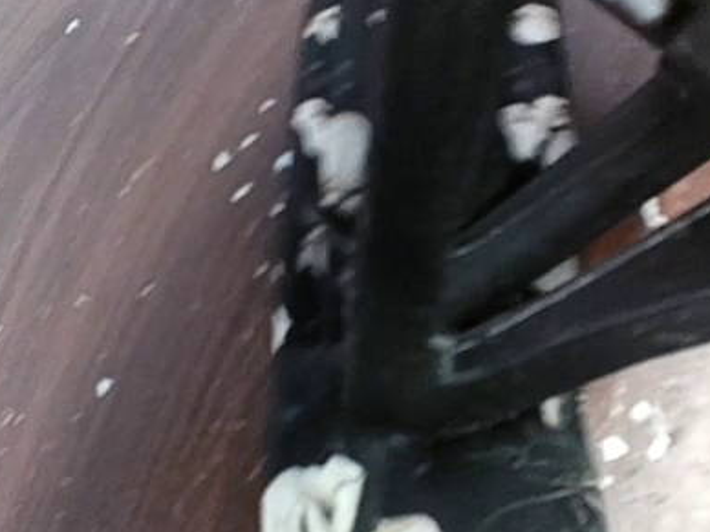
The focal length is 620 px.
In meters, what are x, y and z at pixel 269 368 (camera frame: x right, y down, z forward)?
(-0.016, 0.019, 0.114)

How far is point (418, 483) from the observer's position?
75 millimetres

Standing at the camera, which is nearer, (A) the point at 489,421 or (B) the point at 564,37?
(A) the point at 489,421

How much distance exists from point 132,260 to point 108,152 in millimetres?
31

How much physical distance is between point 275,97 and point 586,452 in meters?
0.100

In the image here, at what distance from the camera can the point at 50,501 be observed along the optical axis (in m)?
0.112

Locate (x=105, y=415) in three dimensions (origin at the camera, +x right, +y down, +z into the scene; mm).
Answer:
(-52, 30, 117)

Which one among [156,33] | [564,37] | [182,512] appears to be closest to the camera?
[182,512]

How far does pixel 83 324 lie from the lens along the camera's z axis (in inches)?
4.92

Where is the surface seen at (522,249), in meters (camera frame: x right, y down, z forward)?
(0.023, -0.002, 0.084)

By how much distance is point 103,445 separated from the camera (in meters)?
0.115

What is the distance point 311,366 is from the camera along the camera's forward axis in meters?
0.090

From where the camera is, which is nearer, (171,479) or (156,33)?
(171,479)

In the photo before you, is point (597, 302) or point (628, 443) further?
point (628, 443)

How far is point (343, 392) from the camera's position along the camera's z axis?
0.080 metres

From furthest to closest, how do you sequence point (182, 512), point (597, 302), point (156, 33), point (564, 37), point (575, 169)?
1. point (156, 33)
2. point (564, 37)
3. point (182, 512)
4. point (575, 169)
5. point (597, 302)

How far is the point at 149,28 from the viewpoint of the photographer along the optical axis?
153mm

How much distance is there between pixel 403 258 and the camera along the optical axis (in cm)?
6.0

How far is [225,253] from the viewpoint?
124 millimetres

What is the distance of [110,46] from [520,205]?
4.91 inches

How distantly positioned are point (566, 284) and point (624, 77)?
78 millimetres

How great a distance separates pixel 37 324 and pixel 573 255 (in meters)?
0.113

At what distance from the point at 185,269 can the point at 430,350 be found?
0.230ft
